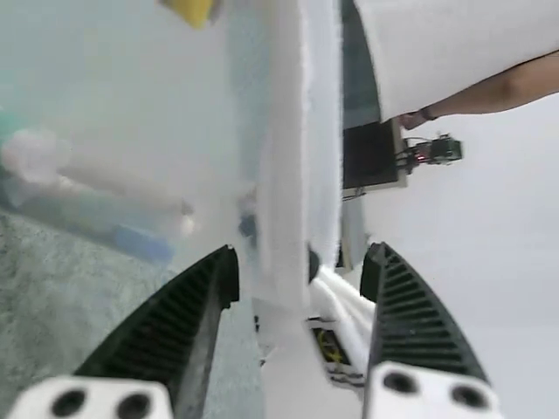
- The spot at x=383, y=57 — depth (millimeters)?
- Its depth is about 722 mm.
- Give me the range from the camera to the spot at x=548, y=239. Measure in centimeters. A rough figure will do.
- It's about 160 cm away.
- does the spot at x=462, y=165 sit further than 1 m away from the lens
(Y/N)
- Y.
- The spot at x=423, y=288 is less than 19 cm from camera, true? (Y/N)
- Y.
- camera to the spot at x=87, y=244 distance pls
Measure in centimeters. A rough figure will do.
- 30 cm from the camera.
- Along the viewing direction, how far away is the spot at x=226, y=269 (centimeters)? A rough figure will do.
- That's 12 cm.
